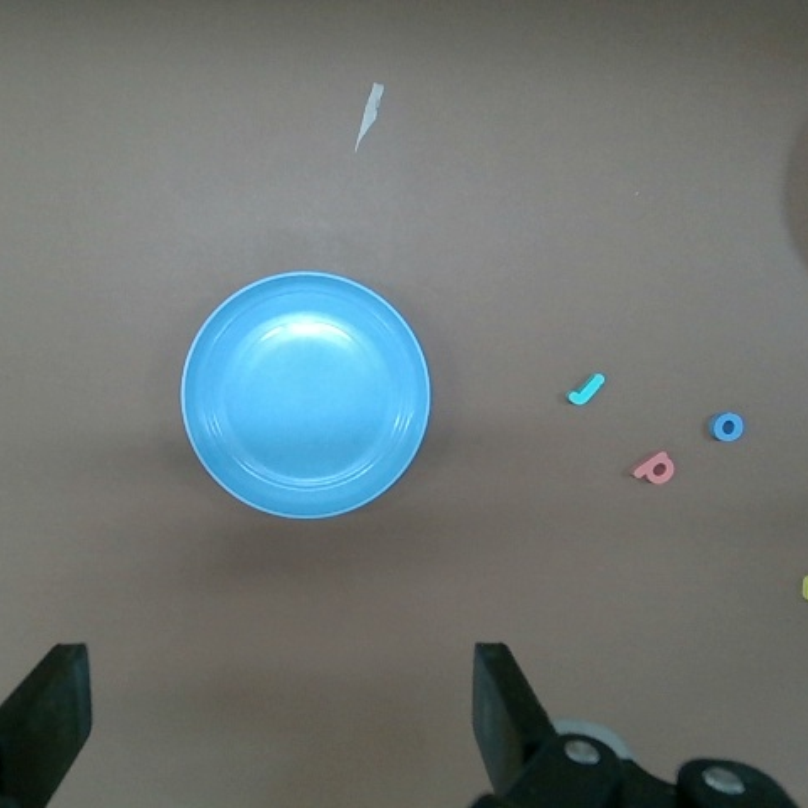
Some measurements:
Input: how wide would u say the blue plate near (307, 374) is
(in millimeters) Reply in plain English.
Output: Something like 196 mm.
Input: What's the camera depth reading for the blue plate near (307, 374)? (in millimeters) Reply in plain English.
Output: 536 mm, roughly.
